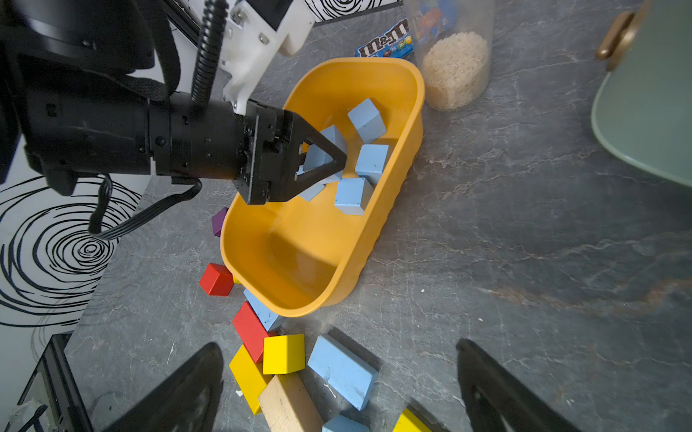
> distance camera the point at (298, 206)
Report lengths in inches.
About 12.4 in.
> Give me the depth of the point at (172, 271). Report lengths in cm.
That's 40.3 cm.
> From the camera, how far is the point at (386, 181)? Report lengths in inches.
The point at (386, 181) sits about 7.7 in away.
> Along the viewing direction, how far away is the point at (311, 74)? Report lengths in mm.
Looks like 286 mm.
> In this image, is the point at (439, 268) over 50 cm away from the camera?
nope
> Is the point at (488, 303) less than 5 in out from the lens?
nope
